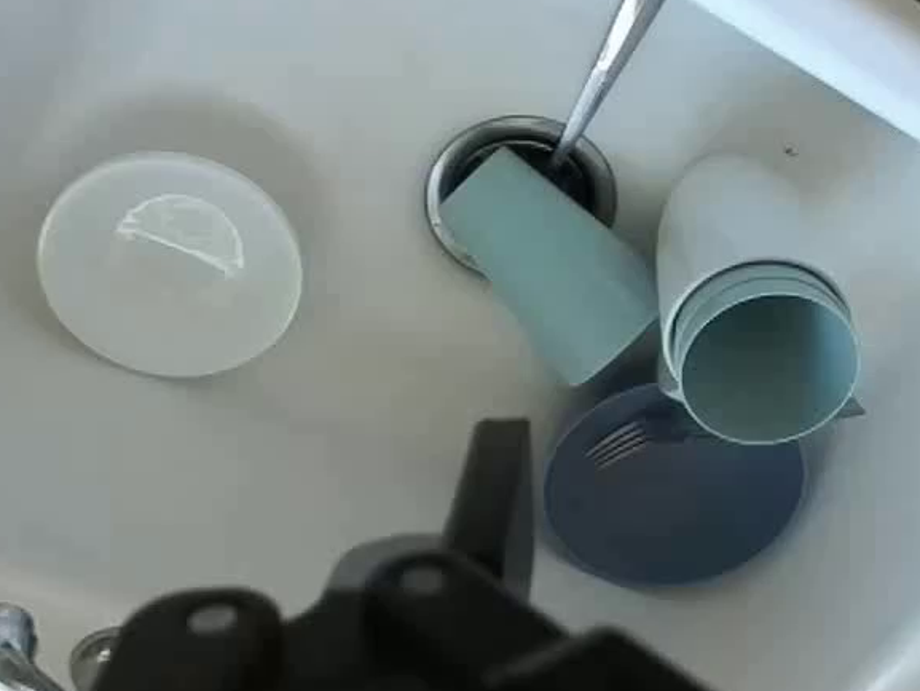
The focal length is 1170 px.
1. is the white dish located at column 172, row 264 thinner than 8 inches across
Yes.
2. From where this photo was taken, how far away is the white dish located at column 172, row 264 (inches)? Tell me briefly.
26.4 inches.
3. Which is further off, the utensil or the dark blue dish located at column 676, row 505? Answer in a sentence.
The dark blue dish is the farther one.
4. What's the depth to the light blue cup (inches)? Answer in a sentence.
The camera is 25.9 inches from the light blue cup.
